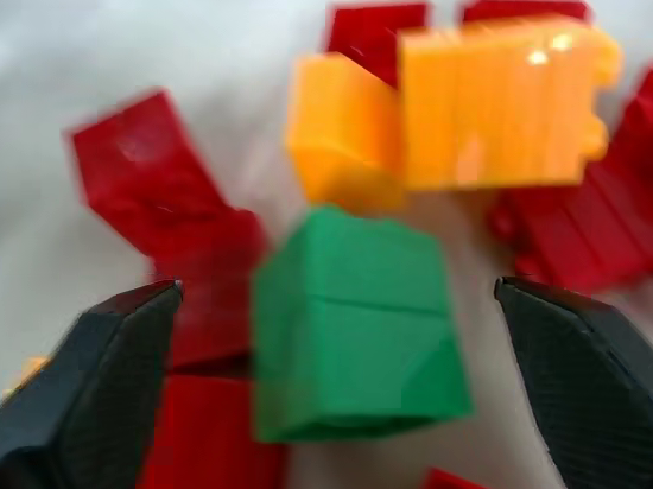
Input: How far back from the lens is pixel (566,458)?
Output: 76 mm
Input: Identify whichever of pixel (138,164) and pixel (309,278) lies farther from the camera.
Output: Pixel (138,164)
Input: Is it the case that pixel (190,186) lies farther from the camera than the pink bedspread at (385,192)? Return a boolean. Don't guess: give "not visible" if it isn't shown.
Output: not visible
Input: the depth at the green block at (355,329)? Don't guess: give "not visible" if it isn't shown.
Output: 88 mm
